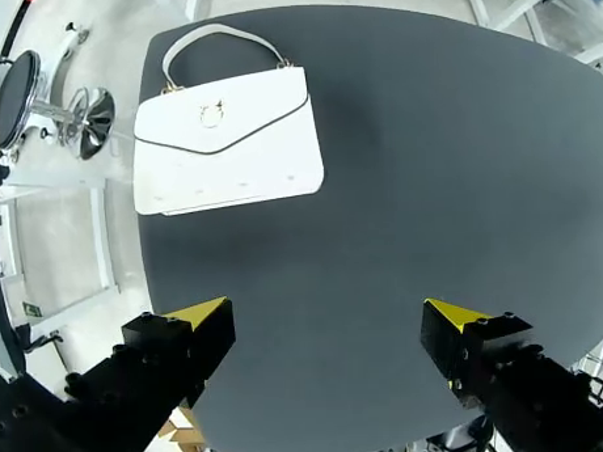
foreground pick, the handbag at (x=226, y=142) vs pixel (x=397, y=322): handbag at (x=226, y=142)
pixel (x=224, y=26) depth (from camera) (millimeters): 279
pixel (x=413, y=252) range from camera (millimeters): 320
